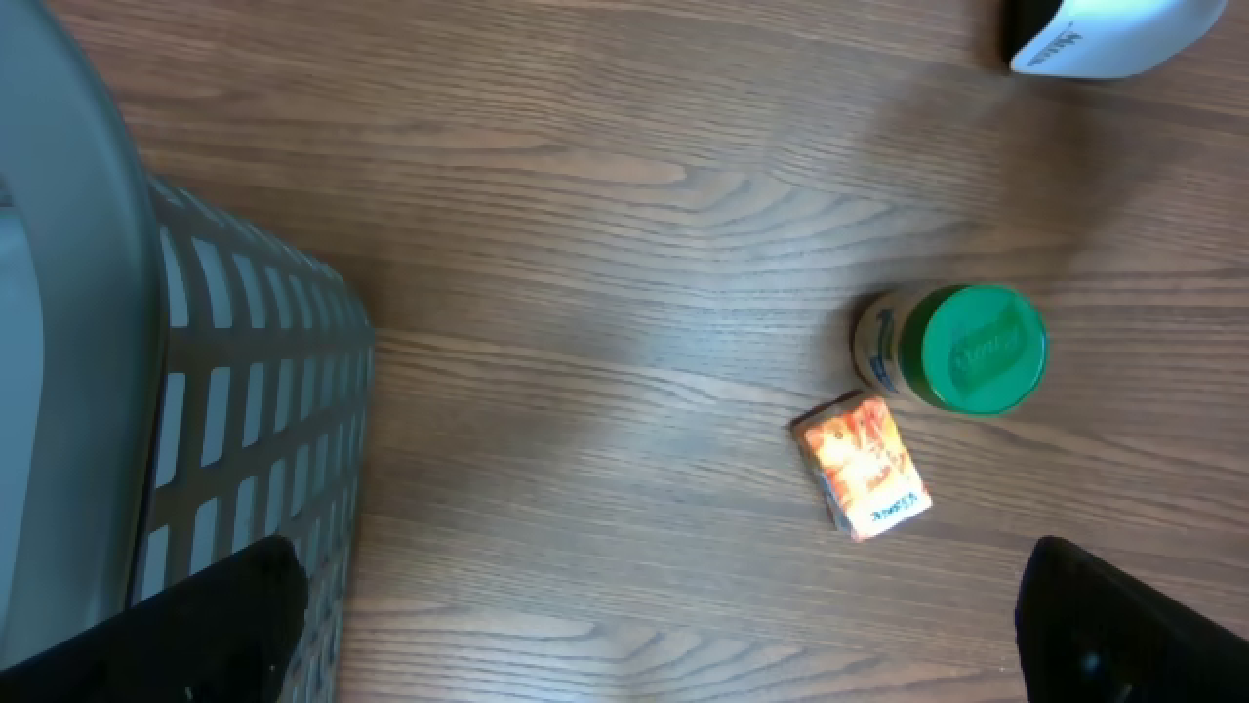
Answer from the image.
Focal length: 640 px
Query: On the screen, to get to the round green-lidded jar at (951,340), which vertical direction does the orange packet at (855,455) need to take?
Result: Up.
Query: Would a finger opening of 4.4 centimetres be too small for the round green-lidded jar at (951,340)? (Y/N)
Result: Y.
Query: Is the orange packet at (855,455) slimmer than 8.8 centimetres? (Y/N)
Result: Y.
Query: Does the round green-lidded jar at (951,340) need moving right or left to be centred horizontally in the frame?
Result: Left.
